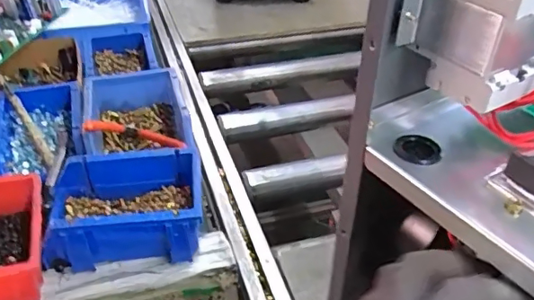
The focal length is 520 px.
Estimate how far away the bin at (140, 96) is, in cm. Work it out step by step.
Edges: (83, 110), (188, 111)
True size ~ 13.0 cm
Size in the image = sqrt((188 - 83)**2 + (111 - 110)**2) = 105 px
Distance = focal length * true size / size in the image = 520 * 13.0 / 105 = 64.4 cm
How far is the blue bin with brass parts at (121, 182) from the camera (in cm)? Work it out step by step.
Edges: (49, 214), (203, 214)
True size ~ 15.6 cm
Size in the image = 203 - 49 = 154 px
Distance = focal length * true size / size in the image = 520 * 15.6 / 154 = 52.7 cm
